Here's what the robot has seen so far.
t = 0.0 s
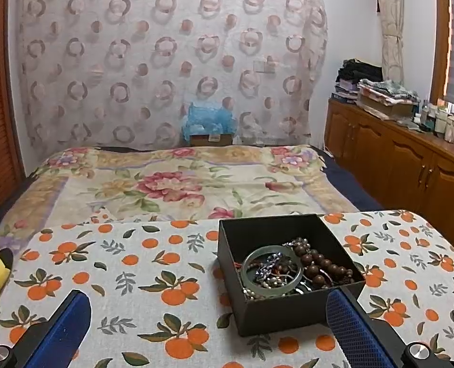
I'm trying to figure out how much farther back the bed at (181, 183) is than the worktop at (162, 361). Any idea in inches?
38.3
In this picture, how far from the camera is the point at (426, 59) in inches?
63.0
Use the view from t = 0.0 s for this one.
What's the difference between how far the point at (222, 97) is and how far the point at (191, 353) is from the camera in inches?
74.4
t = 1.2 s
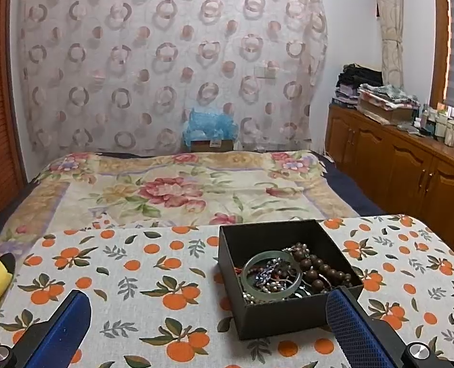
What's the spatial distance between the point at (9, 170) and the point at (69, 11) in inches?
52.3
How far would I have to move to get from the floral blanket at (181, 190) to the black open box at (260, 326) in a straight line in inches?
38.1
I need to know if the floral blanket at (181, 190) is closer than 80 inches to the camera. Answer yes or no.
yes
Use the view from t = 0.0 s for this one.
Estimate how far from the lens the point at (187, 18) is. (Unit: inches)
72.0
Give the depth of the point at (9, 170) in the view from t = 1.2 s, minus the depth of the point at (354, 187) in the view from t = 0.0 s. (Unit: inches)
-9.7
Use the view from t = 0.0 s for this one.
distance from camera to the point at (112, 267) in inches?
13.1
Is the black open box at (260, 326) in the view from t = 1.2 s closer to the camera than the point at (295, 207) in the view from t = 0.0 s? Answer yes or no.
yes
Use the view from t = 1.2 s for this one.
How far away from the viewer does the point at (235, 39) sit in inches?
77.1
